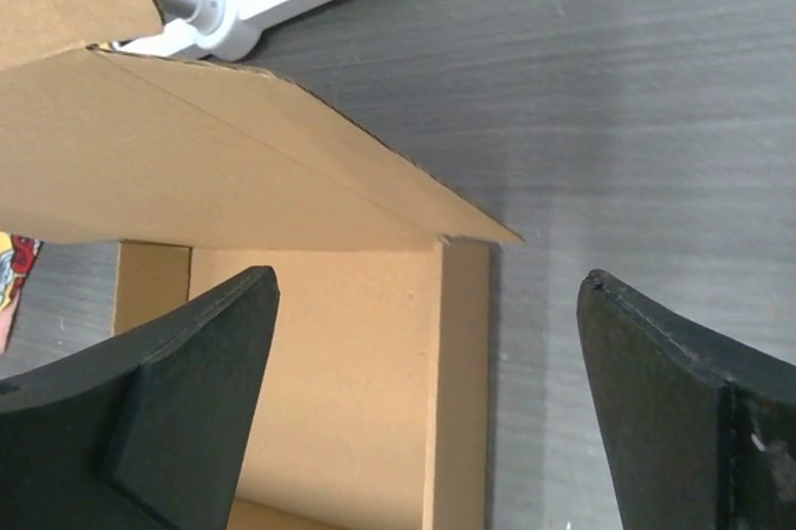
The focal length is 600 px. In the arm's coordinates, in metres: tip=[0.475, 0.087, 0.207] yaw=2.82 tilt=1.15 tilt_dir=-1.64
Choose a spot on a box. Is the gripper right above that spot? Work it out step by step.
Box: at (43, 137)
Where the gripper would land: (602, 308)
Gap right in the image ~ -0.146 m
Gap up in the image ~ 0.056 m
Image right, in the arm's axes = (cos(yaw), sin(yaw)) = (cos(2.82), sin(2.82)) = (-0.949, 0.316)
Image up, in the arm's axes = (-sin(yaw), cos(yaw)) = (-0.316, -0.949)
Move = gap right * image right + gap up * image up = -0.146 * (-0.949, 0.316) + 0.056 * (-0.316, -0.949) = (0.121, -0.099) m
Target = tip + move = (0.475, 0.087) + (0.121, -0.099) = (0.596, -0.012) m
Distance to move = sqrt(0.121**2 + (-0.099)**2) = 0.156 m
Lined up (within 0.02 m)? 0.156 >= 0.02, so no
